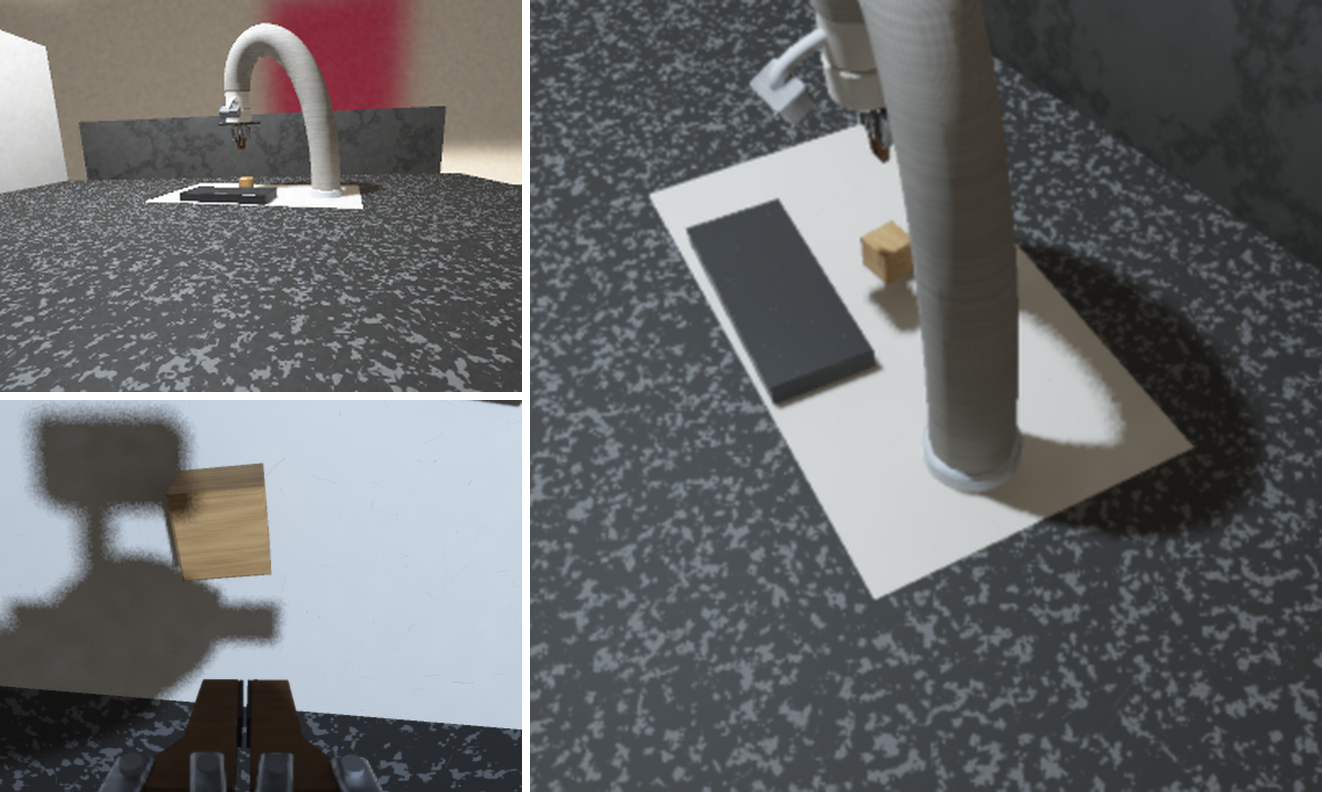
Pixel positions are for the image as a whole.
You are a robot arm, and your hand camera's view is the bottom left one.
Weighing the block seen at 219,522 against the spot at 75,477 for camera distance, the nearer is the block seen at 219,522.
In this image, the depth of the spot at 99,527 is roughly 24.0 cm.
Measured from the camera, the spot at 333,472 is 22.6 cm away.
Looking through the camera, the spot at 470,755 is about 32.8 cm away.
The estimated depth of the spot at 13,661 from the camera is 28.5 cm.
